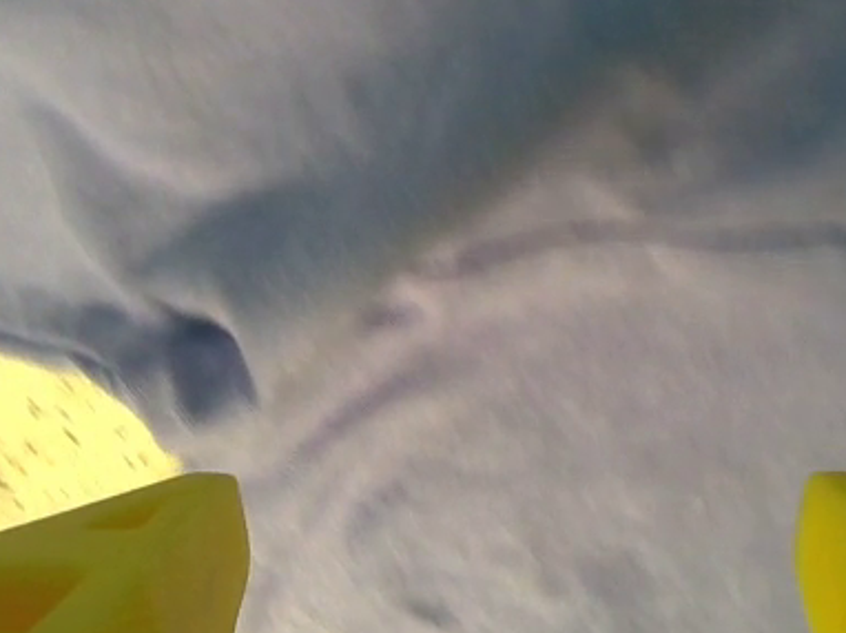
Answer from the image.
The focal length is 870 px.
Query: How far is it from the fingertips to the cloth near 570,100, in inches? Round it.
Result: 2 in.
